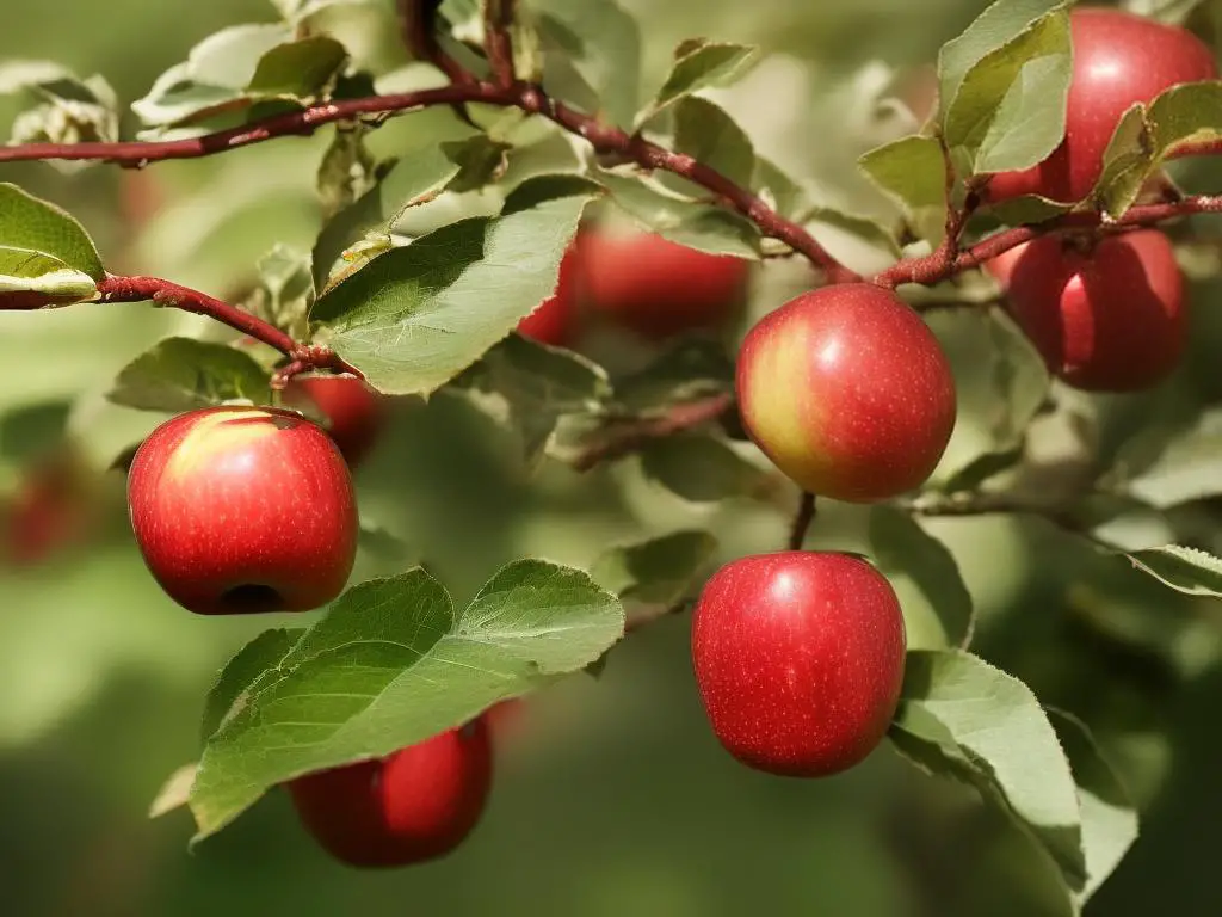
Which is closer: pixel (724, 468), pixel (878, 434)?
pixel (878, 434)
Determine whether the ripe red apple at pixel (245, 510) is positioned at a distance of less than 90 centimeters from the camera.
yes
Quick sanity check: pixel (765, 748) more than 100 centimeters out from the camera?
no
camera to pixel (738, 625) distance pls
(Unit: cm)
58.0
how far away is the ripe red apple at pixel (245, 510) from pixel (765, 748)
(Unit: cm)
16.8
